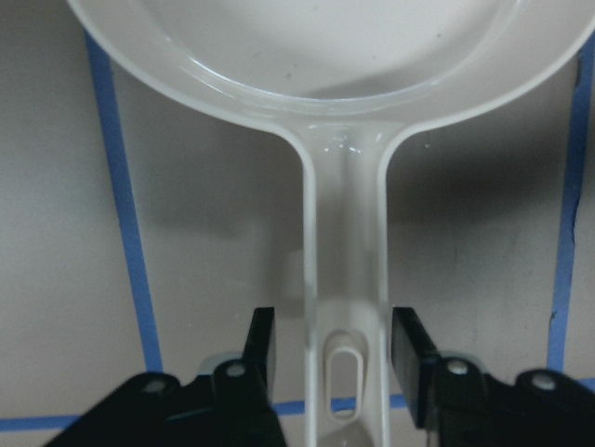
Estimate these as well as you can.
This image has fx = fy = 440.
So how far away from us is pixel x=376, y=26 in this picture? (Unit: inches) Roughly 8.0 inches.
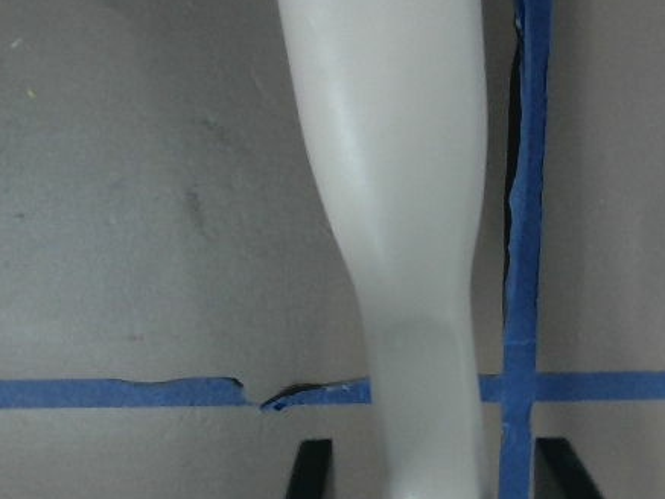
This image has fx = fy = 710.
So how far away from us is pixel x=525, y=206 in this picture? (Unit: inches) Roughly 7.6 inches.
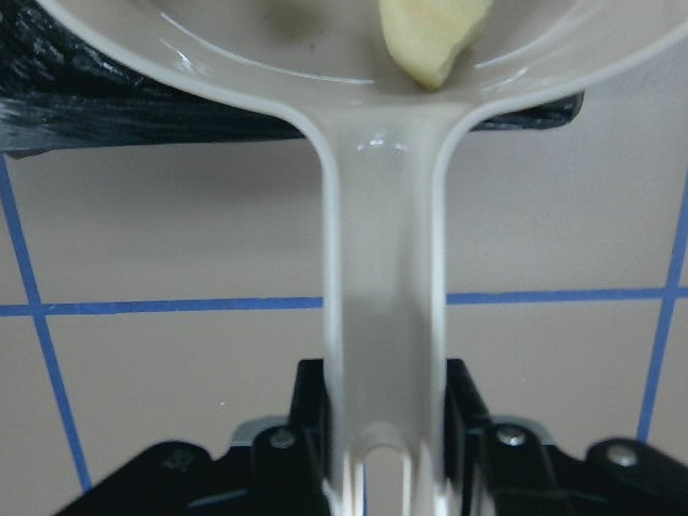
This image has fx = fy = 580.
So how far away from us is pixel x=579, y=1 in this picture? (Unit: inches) Roughly 7.5 inches.
